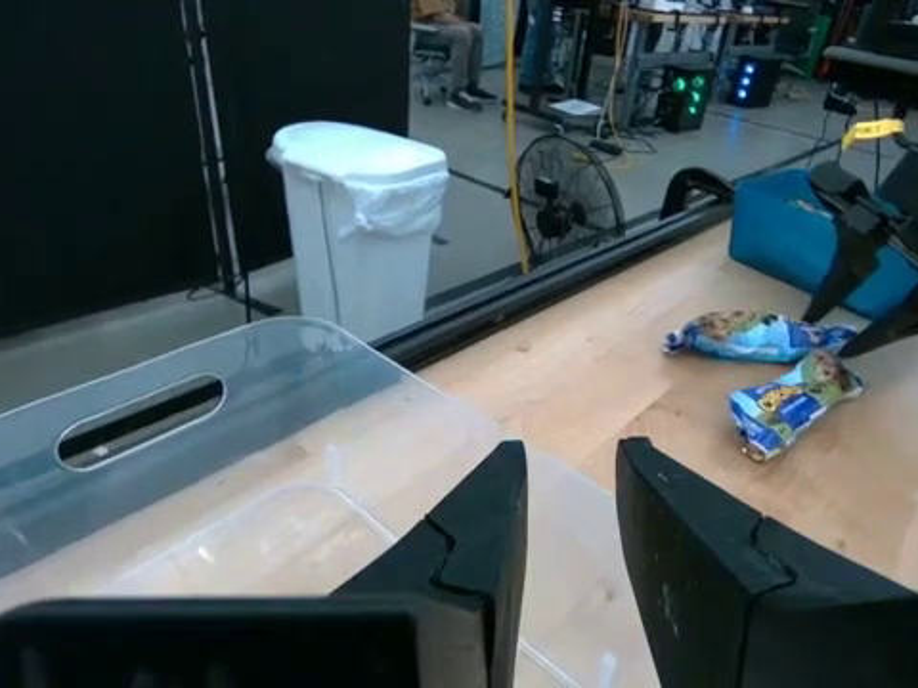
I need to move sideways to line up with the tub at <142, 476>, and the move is 15.7 centimeters left.
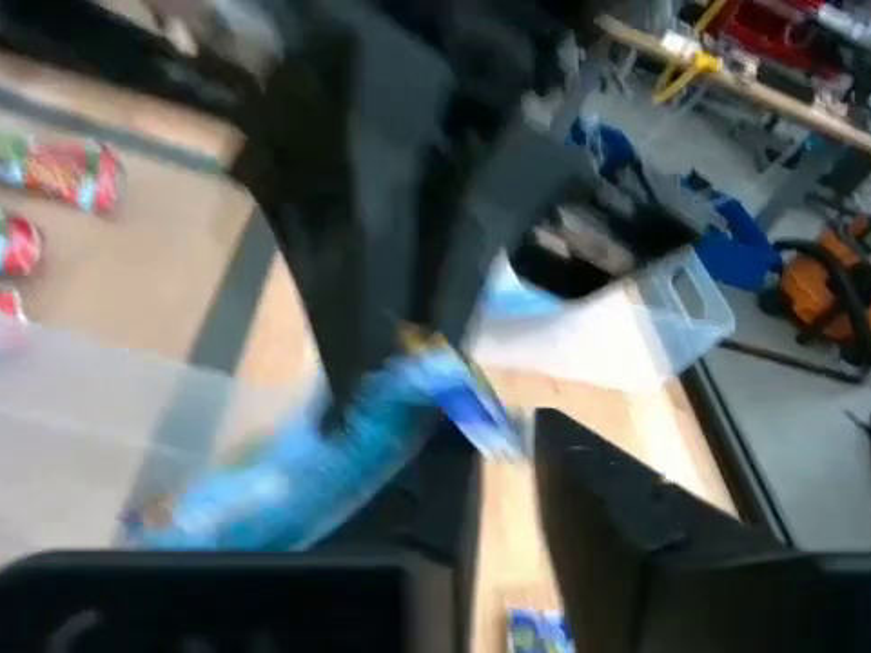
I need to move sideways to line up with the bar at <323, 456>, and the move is 3.3 centimeters left.
